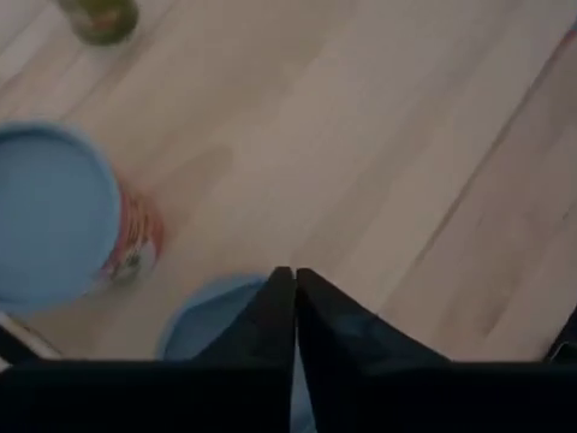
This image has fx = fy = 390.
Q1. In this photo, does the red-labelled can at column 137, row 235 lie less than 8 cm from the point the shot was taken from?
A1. nope

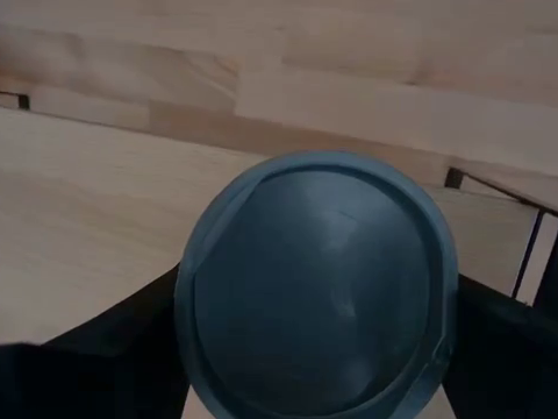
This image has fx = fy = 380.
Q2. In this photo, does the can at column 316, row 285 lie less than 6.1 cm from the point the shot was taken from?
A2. nope

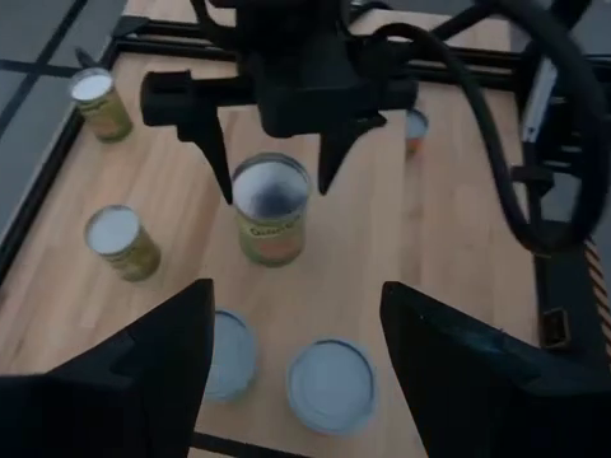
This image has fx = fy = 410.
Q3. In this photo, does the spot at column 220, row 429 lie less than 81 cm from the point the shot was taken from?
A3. yep

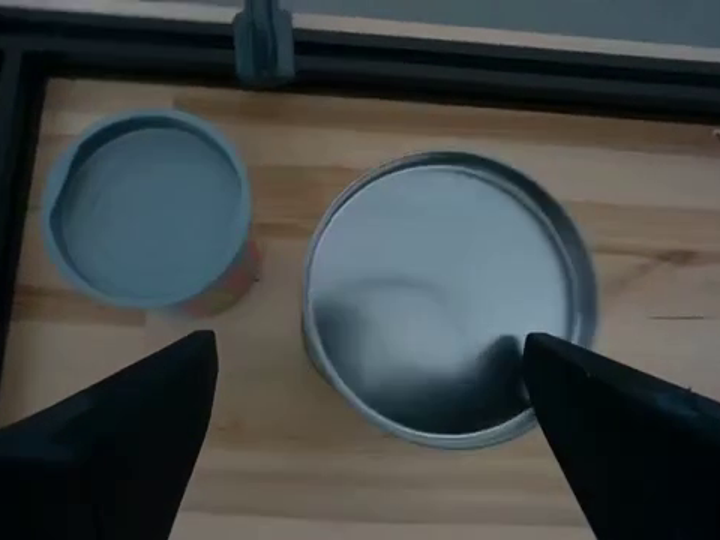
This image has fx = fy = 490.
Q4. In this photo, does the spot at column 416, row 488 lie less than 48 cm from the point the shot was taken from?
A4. yep

